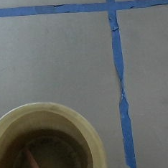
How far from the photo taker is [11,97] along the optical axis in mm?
342

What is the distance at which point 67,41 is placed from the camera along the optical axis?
36.2 centimetres

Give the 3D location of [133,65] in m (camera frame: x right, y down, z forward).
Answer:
(0.053, -0.020, 0.361)

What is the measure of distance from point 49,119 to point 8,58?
0.130m

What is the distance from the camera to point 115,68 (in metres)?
0.358

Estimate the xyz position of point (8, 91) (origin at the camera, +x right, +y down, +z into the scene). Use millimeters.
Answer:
(-79, 8, 343)

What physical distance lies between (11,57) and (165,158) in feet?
0.630

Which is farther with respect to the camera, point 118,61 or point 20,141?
point 118,61

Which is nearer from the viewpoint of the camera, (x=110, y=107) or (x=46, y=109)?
(x=46, y=109)

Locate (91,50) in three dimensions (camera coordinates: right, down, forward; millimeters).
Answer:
(8, -36, 362)

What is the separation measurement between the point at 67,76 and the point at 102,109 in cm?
5.0

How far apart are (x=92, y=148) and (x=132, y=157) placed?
0.130 metres

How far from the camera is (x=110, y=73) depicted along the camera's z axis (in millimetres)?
356

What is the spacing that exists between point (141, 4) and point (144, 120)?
0.131 metres

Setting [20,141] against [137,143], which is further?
[137,143]

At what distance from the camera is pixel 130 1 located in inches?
14.96

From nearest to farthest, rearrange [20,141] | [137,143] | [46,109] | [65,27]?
[46,109] < [20,141] < [137,143] < [65,27]

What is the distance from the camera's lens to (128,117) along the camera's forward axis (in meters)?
0.346

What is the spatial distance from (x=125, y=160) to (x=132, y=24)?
14.9cm

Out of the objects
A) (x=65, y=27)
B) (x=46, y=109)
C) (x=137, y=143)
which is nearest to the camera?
(x=46, y=109)

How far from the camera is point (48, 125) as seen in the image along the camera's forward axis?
27.5cm

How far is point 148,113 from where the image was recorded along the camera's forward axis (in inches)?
13.70

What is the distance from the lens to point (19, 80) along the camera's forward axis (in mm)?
347
